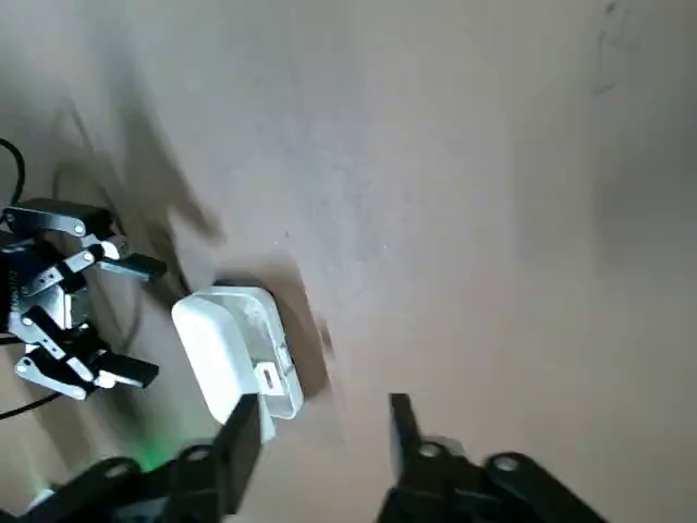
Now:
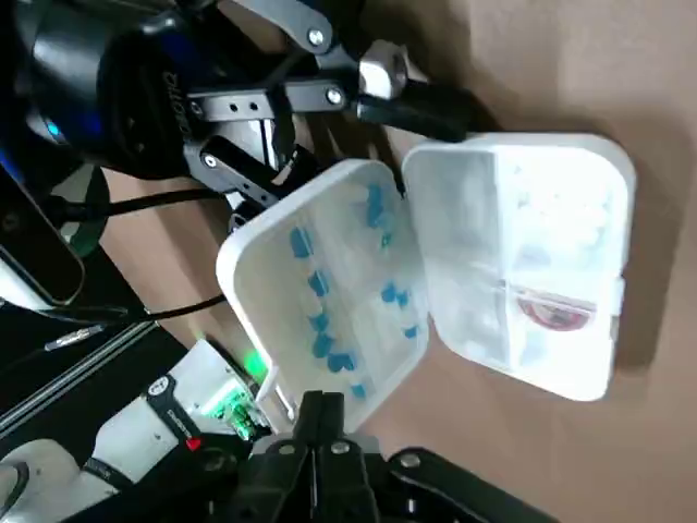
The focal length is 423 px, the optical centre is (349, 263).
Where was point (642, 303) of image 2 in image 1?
[302, 359]
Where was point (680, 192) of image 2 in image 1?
[291, 308]
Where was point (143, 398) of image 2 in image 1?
out of view
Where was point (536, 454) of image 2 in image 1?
[304, 480]
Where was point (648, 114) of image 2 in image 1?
[272, 279]
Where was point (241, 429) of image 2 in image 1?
out of view
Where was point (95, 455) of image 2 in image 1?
out of view
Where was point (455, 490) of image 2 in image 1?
on the gripper
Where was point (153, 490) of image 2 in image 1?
on the gripper
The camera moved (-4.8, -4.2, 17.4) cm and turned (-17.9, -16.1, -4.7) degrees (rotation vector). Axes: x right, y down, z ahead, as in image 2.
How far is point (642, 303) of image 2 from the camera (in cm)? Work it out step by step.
Match in image 1: (302, 359)
Lens distortion: small
Without the rotation = (302, 359) rotated by (17.9, 16.1, 4.7) degrees = (420, 225)
Parallax in x = 420 - 642 = -222 px
Pixels from centre = 420 - 349 = 71 px
Depth = (focal length * move right - pixels from centre * move ahead) / parallax = (423 * (-4.8) - 71 * 17.4) / (-222) = (-2030.4 - 1235.4) / (-222) = -3265.8 / (-222) = 14.7 cm
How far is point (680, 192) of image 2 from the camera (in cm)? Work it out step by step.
Match in image 1: (291, 308)
Lens distortion: small
Without the rotation = (291, 308) rotated by (17.9, 16.1, 4.7) degrees = (414, 174)
Parallax in x = 414 - 680 = -266 px
Pixels from centre = 414 - 349 = 65 px
Depth = (focal length * move right - pixels from centre * move ahead) / parallax = (423 * (-4.8) - 65 * 17.4) / (-266) = (-2030.4 - 1131) / (-266) = -3161.4 / (-266) = 11.9 cm
